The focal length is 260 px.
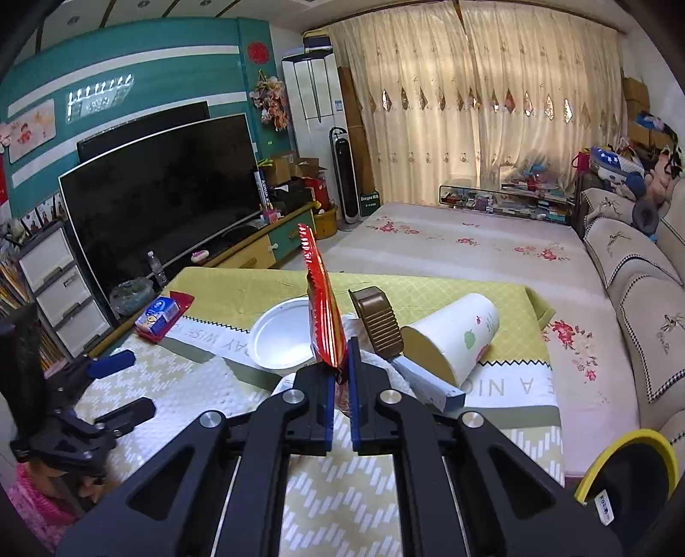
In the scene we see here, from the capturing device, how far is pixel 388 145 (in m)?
2.492

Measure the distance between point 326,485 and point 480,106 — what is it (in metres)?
2.814

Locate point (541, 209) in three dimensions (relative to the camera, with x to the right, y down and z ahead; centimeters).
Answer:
(172.4, -60.9, 169.8)

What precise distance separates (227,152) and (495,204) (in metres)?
2.251

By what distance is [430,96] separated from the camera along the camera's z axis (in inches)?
78.84

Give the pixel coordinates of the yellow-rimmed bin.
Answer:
[629, 471]

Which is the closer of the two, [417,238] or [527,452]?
[527,452]

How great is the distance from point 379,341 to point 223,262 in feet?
5.168

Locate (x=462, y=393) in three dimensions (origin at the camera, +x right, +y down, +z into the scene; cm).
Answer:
(9.4, 8.6, 17.3)

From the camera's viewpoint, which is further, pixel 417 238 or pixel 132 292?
pixel 417 238

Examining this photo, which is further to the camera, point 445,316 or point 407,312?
point 407,312

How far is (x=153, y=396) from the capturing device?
0.257 meters

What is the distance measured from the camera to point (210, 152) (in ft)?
5.189

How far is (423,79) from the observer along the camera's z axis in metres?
1.919

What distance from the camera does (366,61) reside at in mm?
2029

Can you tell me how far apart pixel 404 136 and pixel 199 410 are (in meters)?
2.806

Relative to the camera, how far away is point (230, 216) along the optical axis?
73.56 inches

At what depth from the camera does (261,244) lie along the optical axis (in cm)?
181.1
